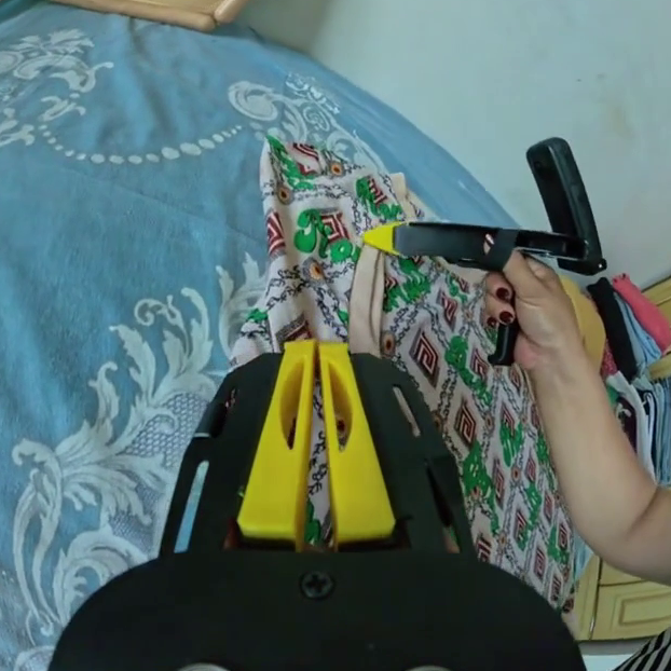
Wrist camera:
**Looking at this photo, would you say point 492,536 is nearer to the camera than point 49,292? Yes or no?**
no

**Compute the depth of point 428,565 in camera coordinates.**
approximately 2 inches

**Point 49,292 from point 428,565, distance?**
approximately 9 inches

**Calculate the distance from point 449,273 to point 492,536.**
approximately 14 inches

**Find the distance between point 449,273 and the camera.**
approximately 16 inches

